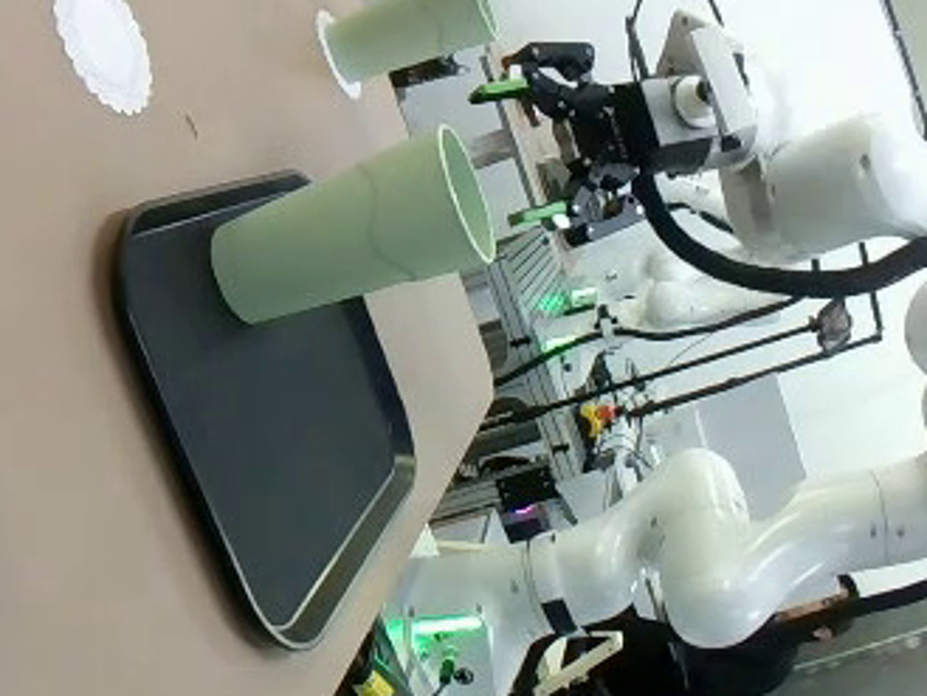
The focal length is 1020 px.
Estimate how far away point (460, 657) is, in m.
1.036
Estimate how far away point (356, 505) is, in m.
0.723
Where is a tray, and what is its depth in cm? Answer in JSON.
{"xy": [280, 412], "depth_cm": 63.9}
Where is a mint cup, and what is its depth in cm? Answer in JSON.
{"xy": [404, 215], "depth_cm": 54.5}
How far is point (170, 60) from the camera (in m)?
0.629
